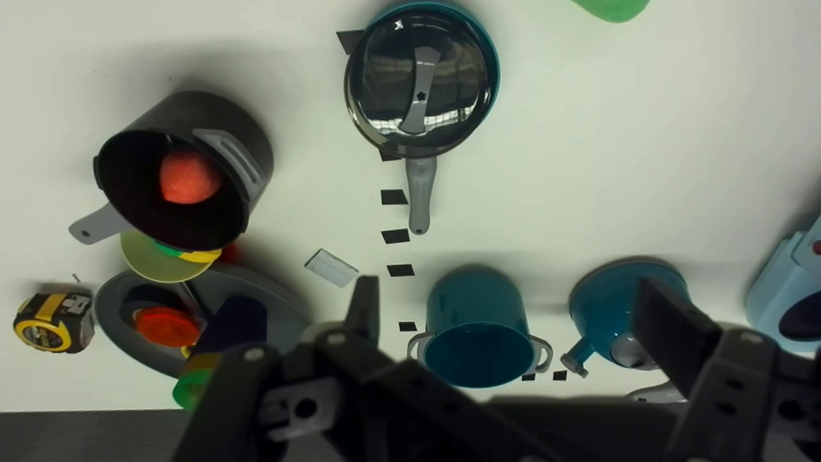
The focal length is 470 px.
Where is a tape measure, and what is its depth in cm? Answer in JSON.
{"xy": [54, 321], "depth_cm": 52.7}
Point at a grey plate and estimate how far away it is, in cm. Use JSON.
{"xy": [282, 309], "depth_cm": 54.6}
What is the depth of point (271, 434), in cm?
10.9
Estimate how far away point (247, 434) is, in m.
0.09
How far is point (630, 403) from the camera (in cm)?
9.6
